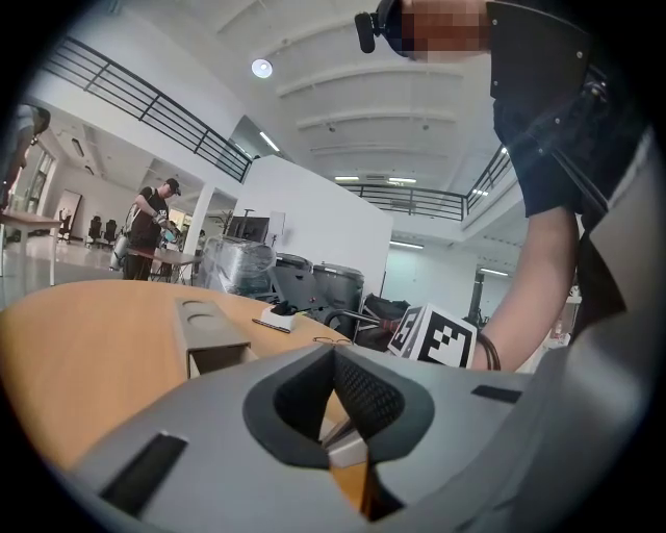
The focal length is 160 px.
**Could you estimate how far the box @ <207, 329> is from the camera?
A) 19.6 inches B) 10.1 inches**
B

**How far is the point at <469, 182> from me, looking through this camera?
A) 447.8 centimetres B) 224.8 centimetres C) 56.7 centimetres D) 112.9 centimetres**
A

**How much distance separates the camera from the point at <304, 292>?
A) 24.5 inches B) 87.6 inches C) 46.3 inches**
C

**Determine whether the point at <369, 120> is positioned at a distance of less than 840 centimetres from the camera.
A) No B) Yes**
B

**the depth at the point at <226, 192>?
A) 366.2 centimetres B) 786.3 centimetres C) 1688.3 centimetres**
A

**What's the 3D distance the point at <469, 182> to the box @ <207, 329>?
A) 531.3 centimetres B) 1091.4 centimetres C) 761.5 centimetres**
C

